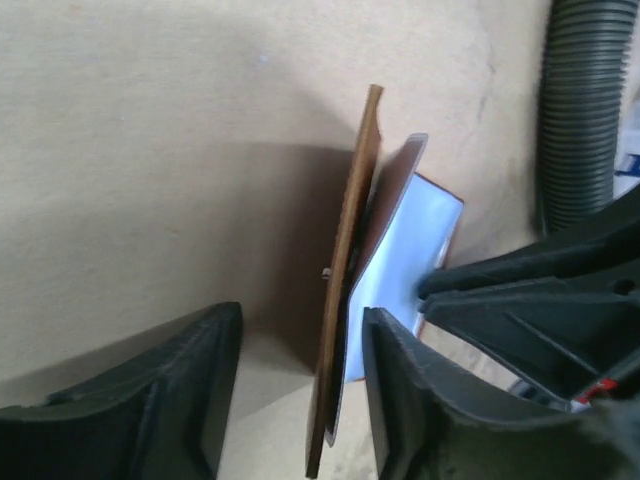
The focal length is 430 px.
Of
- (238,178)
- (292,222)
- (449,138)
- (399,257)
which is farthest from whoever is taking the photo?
(449,138)

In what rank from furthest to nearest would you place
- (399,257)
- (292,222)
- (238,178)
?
(399,257) → (292,222) → (238,178)

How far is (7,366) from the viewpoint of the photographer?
10.9cm

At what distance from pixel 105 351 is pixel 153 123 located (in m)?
0.068

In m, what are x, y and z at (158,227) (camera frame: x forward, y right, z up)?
(0.129, -0.048, 0.004)

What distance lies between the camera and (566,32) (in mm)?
260

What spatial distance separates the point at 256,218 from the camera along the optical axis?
0.500ft

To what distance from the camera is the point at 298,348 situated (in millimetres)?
182

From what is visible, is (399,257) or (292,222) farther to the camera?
(399,257)

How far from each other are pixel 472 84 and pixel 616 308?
13.0 centimetres

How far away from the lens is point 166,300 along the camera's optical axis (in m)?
0.136

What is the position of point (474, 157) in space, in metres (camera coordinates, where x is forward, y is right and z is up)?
(0.247, 0.089, 0.048)

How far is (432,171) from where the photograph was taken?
221mm

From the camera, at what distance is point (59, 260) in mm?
112

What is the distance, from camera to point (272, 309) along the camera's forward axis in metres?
0.167

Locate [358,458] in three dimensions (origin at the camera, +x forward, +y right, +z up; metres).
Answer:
(0.233, 0.021, -0.120)

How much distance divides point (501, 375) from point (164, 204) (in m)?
0.328

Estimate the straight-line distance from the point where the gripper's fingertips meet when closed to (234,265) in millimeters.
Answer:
28

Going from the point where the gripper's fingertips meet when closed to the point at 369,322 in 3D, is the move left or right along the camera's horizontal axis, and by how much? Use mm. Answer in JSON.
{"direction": "right", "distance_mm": 22}

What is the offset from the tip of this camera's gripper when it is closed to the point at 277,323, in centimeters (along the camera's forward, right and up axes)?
(2.2, -1.0, -0.7)

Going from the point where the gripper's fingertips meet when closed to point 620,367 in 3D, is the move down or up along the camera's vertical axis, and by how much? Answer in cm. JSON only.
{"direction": "down", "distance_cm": 3.0}

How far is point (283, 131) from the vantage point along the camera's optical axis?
15.2cm

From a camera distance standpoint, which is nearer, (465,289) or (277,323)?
(277,323)

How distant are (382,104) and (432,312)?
98mm

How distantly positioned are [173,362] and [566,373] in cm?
18.7

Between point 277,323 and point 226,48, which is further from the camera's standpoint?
point 277,323

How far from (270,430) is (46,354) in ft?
0.322
